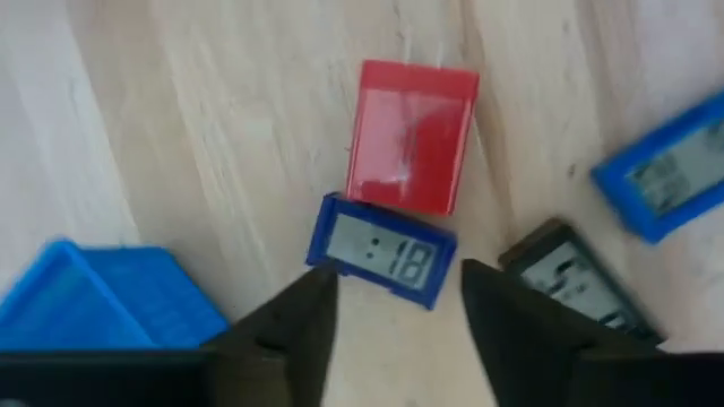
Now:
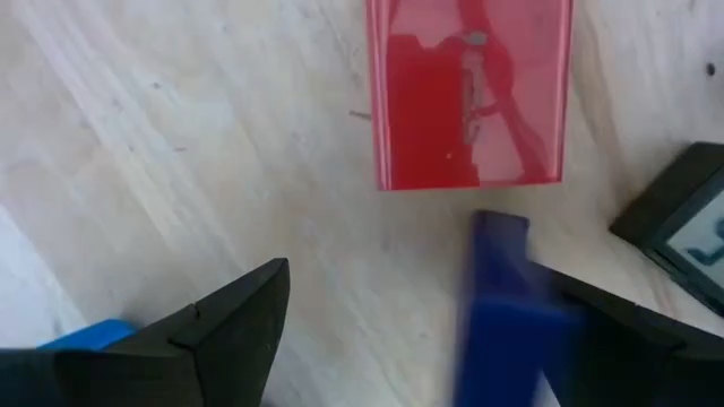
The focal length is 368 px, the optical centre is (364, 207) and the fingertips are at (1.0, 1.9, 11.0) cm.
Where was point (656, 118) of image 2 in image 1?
[536, 194]
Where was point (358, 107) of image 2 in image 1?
[349, 144]
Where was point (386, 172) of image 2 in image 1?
[350, 186]
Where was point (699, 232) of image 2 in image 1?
[546, 269]
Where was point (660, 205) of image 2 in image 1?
[522, 246]
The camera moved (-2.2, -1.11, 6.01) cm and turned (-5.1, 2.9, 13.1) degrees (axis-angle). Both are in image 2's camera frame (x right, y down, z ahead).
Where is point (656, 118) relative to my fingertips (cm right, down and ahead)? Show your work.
Match in image 1: (536, 194)
Lens distortion: small
Without the rotation = (536, 194) rotated by (5.1, -2.9, -13.1) degrees = (505, 126)
Shift in x = 505 - 656 = -151 px
Pixels from centre = 505 - 364 = 141 px
Depth = (focal length * move right - pixels from centre * move ahead) / shift = (368 * (-2.2) - 141 * 6.01) / (-151) = (-809.6 - 847.41) / (-151) = -1657.01 / (-151) = 11.0 cm
Right of the camera ≈ 8.9 cm
Down from the camera ≈ -2.7 cm
Offset = (right, down, depth) - fingertips = (8.9, -2.7, 11.0) - (1.0, 1.9, 11.0) = (7.9, -4.6, 0.0) cm
Would closing now pinch that exact spot? no
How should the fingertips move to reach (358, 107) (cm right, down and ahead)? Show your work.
Match in image 1: (349, 144)
Lens distortion: small
Without the rotation = (349, 144) rotated by (5.1, -2.9, -13.1) degrees = (312, 117)
Shift in x = 312 - 358 = -46 px
Pixels from centre = 312 - 364 = -52 px
Depth = (focal length * move right - pixels from centre * move ahead) / shift = (368 * (-2.2) - (-52) * 6.01) / (-46) = (-809.6 - (-312.52)) / (-46) = -497.08 / (-46) = 10.8 cm
Right of the camera = (x - centre x) * depth / focal length = (358 - 364) * 10.8 / 368 = -0.2 cm
Down from the camera = (y - centre y) * depth / focal length = (107 - 207) * 10.8 / 368 = -2.9 cm
Offset = (right, down, depth) - fingertips = (-0.2, -2.9, 10.8) - (1.0, 1.9, 11.0) = (-1.2, -4.8, -0.2) cm
Would closing now pinch that exact spot? no
